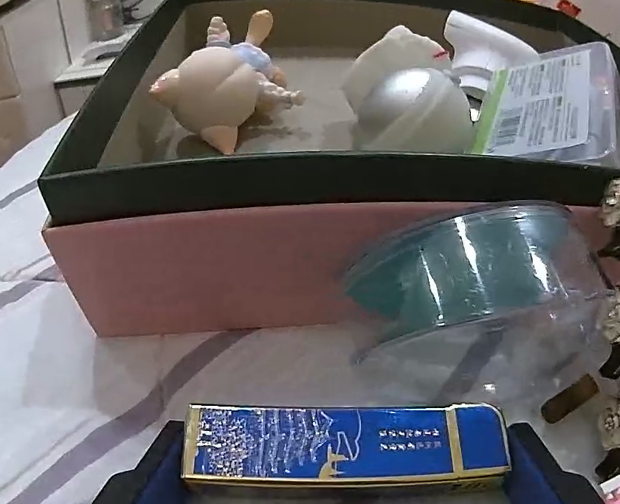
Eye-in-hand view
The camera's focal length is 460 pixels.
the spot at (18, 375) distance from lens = 11.7 cm
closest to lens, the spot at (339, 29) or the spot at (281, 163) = The spot at (281, 163)
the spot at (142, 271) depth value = 11.4 cm
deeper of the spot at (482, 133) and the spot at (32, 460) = The spot at (482, 133)
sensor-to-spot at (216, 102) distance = 18.5 cm
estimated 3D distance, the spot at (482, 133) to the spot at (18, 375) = 18.2 cm
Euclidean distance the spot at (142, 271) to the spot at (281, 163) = 4.7 cm
